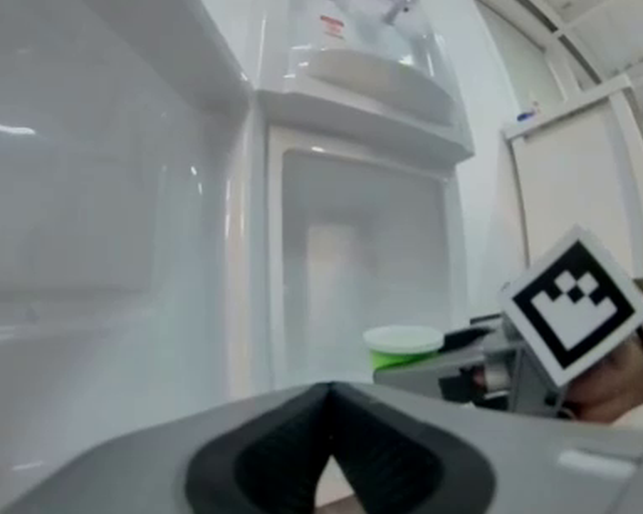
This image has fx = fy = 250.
**Question:** From the camera, how far is point (180, 61)? Roughly is fine.
**Answer:** Approximately 12 centimeters

**Question:** From the camera, how far is point (423, 388)? Roughly is fine.
**Answer:** Approximately 16 centimeters

**Question:** From the camera, how far is point (412, 190)? Roughly is fine.
**Answer:** Approximately 34 centimeters

